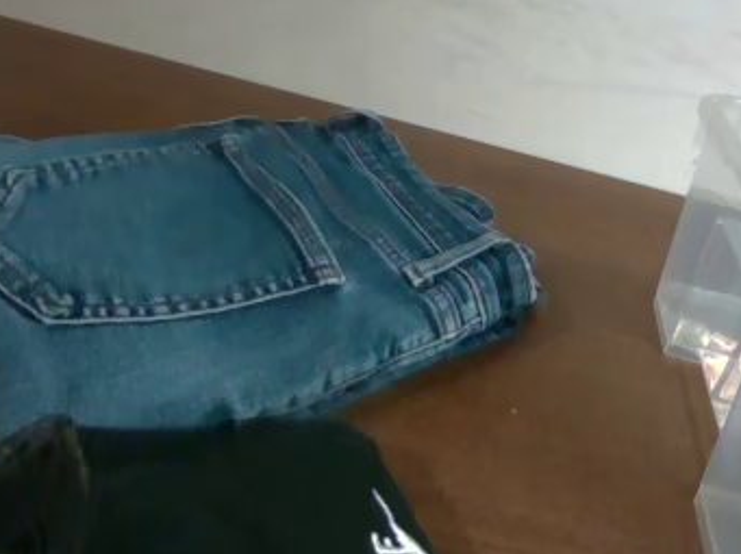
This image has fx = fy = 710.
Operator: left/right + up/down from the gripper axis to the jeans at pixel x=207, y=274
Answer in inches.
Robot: left 4.0 inches, down 3.7 inches
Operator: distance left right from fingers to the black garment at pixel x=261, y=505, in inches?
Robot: left 2.2 inches
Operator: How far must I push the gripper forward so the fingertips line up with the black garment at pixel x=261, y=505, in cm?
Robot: 8.9 centimeters
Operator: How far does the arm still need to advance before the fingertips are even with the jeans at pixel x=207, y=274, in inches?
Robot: 7.6 inches
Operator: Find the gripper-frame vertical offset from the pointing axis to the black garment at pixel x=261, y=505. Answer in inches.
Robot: down 4.6 inches
